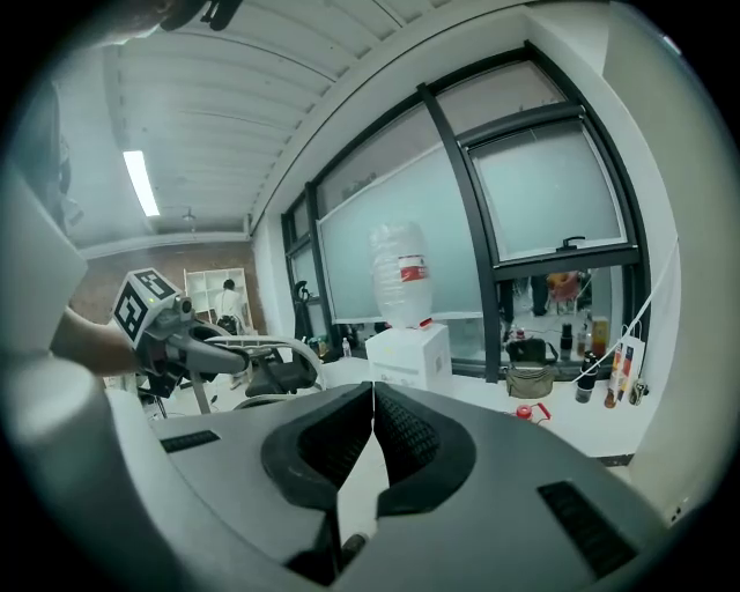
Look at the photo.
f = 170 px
closer to viewer the container at (282, 377) vs the spot at pixel (281, 176) = the container at (282, 377)
larger camera distance the spot at pixel (328, 201) or the spot at pixel (422, 213) = the spot at pixel (328, 201)
closest between the spot at pixel (441, 266) and the spot at pixel (370, 303) = the spot at pixel (441, 266)
depth reading for the spot at pixel (271, 216) = 2.64 m
